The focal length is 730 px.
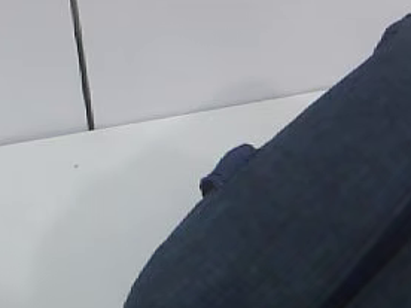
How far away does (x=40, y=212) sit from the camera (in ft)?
1.325

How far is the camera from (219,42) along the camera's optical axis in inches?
17.24

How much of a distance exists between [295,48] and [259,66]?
0.025m

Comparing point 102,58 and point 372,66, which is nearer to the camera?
point 372,66

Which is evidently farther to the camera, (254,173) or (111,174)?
(111,174)

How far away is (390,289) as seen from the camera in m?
0.184

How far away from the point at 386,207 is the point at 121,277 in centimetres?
20.6

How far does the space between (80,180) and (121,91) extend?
58 mm

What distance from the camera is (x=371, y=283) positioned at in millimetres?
185

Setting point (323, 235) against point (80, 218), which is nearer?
point (323, 235)

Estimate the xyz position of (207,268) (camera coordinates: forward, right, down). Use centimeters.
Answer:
(18.7, 0.1, 2.9)

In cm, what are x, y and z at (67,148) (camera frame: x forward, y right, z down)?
(43.9, -8.1, -0.3)

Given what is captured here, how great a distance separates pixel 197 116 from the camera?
0.470 meters

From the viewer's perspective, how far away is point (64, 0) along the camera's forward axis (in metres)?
0.381

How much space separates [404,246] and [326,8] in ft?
0.927

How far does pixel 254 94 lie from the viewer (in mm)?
481

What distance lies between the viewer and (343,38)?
473 millimetres

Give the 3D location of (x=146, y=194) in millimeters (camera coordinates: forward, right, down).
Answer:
(420, -33, 23)

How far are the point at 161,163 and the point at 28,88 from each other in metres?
0.085

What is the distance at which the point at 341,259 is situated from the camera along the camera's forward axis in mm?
189

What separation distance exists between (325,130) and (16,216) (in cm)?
23.0
